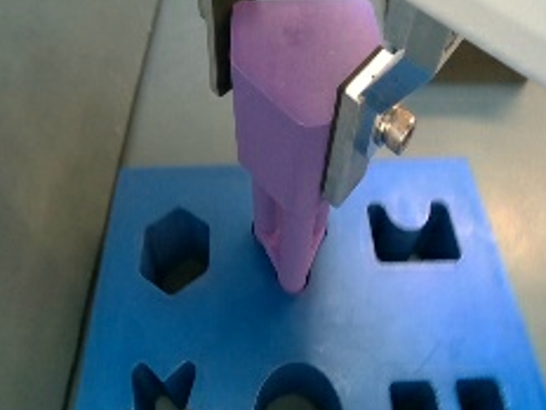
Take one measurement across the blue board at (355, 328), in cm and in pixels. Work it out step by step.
Physical size ≈ 22.8 cm
Opposite edges: (90, 328), (523, 328)
Size in the image = 523 - 90 = 433 px
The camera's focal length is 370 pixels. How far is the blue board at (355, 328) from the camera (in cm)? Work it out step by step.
Distance = focal length * physical size / size in the image = 370 * 22.8 / 433 = 19.5 cm
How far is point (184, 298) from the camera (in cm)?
20.1
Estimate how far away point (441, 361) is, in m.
0.18
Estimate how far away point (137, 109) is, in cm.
33.5
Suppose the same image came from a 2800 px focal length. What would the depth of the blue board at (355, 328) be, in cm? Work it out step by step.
Distance = focal length * physical size / size in the image = 2800 * 22.8 / 433 = 147.4 cm
